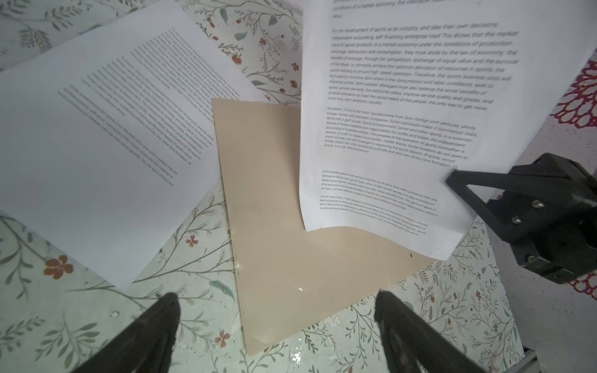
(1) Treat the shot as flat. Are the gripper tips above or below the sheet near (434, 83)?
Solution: below
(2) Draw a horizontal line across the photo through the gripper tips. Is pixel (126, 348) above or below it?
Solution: below
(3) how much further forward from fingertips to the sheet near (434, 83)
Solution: roughly 14.7 cm
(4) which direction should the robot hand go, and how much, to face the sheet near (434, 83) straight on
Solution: right by 14.4 cm / up by 8.1 cm
